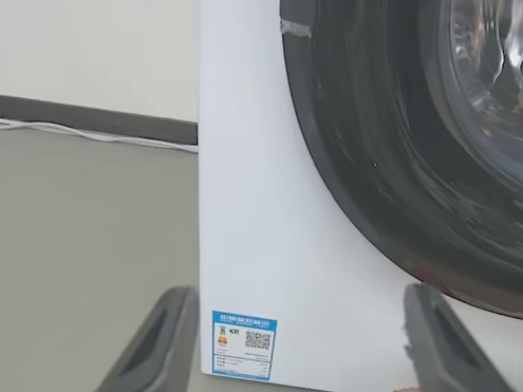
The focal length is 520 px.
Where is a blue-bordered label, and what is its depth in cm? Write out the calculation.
Pixel: (242, 333)
Opposite edges: (213, 342), (273, 350)
Size in the image = √((273 − 213)² + (350 − 342)²) = 61 px
Real size ≈ 6.6 cm
Depth = focal length × real size / size in the image = 520 × 6.6 / 61 = 56.3 cm
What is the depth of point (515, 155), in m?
0.407
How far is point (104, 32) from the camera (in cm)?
88.1
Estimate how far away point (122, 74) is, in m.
0.932
